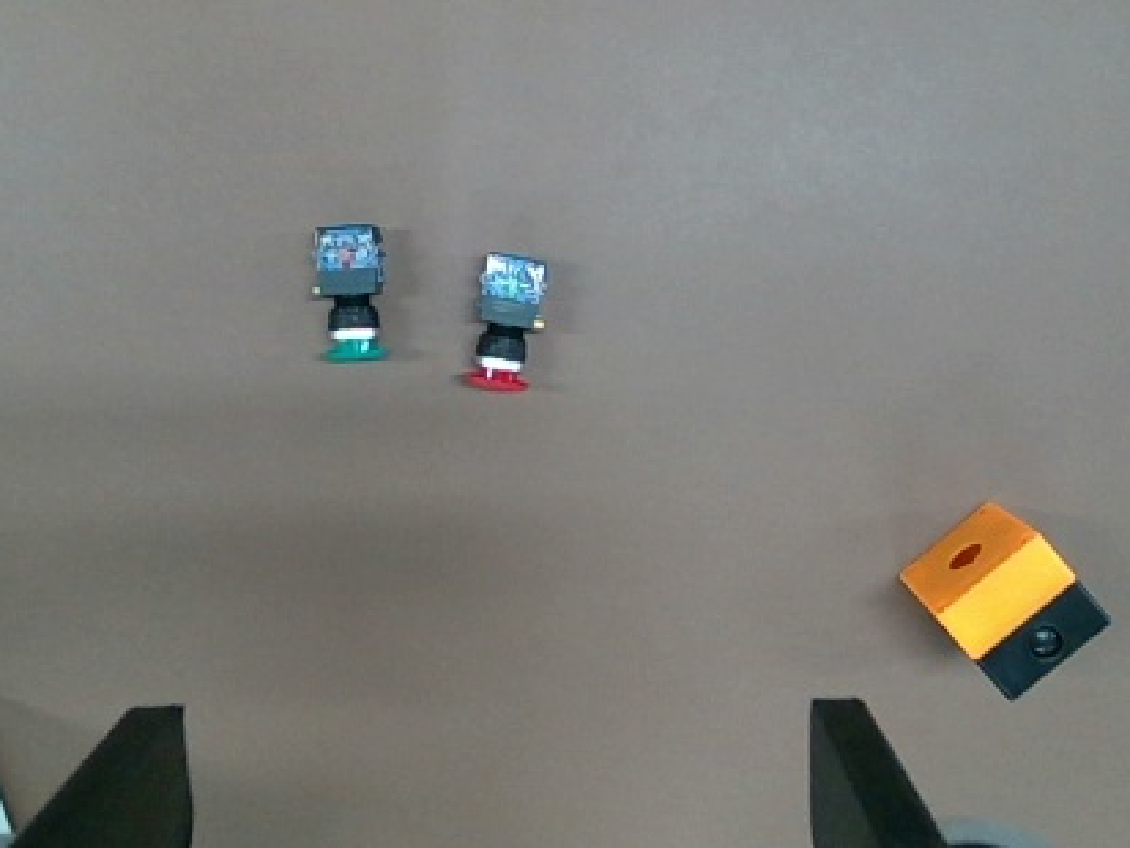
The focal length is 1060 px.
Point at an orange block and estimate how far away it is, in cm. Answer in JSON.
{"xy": [991, 570], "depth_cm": 56.7}
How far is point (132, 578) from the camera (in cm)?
65.5
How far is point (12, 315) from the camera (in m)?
0.641
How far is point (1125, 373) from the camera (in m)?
0.629
